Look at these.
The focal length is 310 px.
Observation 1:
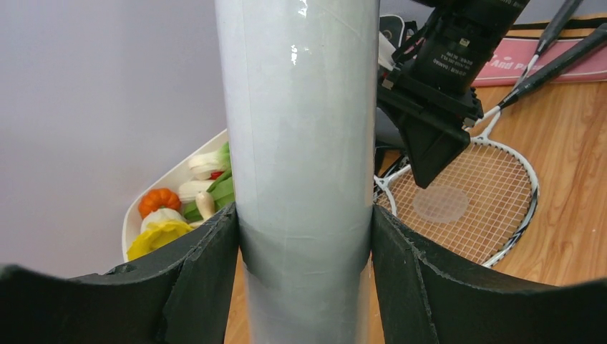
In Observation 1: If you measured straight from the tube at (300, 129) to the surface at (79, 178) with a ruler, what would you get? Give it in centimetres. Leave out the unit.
64.7
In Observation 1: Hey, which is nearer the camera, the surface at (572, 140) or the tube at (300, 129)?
tube at (300, 129)
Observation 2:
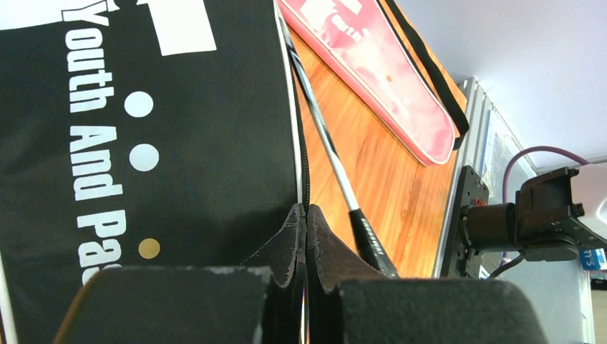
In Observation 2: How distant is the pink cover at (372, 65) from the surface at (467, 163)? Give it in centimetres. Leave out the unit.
24.2
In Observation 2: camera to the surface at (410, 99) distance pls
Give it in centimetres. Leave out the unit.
40.9
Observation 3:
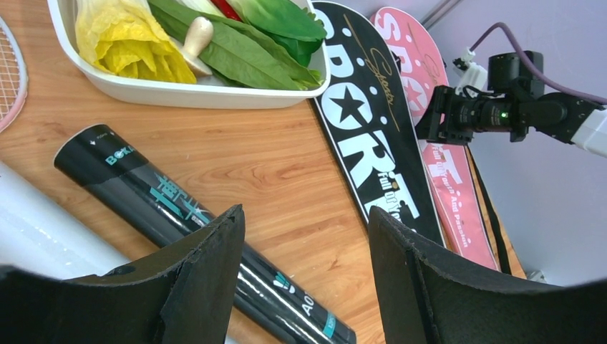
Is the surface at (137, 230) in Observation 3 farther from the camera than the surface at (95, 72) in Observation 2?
Yes.
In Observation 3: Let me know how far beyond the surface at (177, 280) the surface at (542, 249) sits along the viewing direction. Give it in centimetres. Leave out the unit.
68.2
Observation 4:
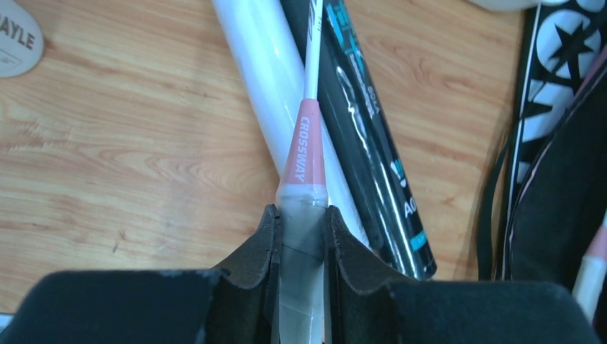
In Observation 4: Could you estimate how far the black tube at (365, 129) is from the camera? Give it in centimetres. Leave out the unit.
31.5
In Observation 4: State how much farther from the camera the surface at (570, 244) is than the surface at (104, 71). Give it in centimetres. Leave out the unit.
9.4
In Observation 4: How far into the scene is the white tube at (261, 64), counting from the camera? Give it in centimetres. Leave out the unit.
29.0
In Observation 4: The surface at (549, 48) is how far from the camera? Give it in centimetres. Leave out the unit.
42.7
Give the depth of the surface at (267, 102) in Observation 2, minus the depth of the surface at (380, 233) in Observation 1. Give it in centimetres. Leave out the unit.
3.8
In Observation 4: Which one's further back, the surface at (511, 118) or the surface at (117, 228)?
surface at (511, 118)
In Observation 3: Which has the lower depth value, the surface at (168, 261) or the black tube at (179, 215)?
surface at (168, 261)
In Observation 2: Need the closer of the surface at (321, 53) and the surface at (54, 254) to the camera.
surface at (54, 254)
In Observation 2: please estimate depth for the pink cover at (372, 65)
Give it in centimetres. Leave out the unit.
36.8
